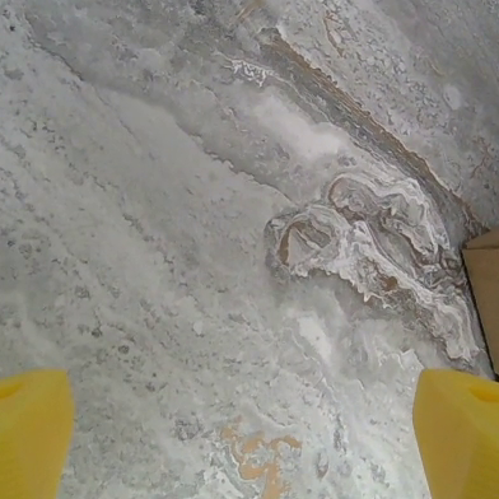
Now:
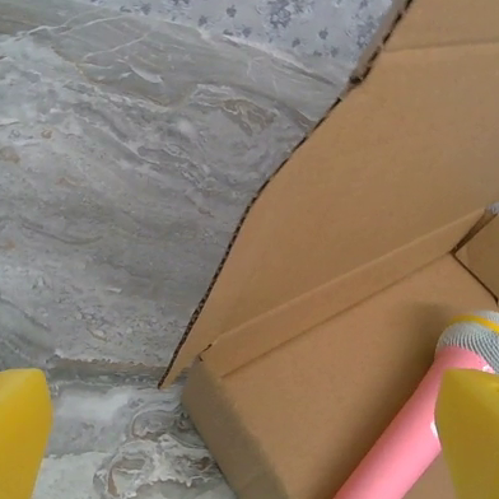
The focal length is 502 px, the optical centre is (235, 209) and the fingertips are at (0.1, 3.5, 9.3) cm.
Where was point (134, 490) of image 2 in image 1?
[306, 270]
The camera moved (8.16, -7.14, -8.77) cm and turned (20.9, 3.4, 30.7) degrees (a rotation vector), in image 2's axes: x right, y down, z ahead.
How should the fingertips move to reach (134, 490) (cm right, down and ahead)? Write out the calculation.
Same point in image 1: (306, 270)
Lens distortion: small
Without the rotation = (306, 270) rotated by (-20.9, -3.4, -30.7) degrees = (357, 419)
Disparity in x = 357 − 134 = 223 px
Pixels from centre = 357 − 235 = 122 px
Depth = (focal length × move right − pixels from centre × move ahead) / disparity = (502 × 8.16 − 122 × (-8.77)) / 223 = (4096.32 − (-1069.94)) / 223 = 5166.26 / 223 = 23.2 cm
Right of the camera ≈ -4.7 cm
Down from the camera ≈ 13.2 cm
From the fingertips = (right, down, depth) − fingertips = (-4.7, 13.2, 23.2) − (0.1, 3.5, 9.3) = (-4.8, 9.7, 13.9) cm
Between the fingers? no
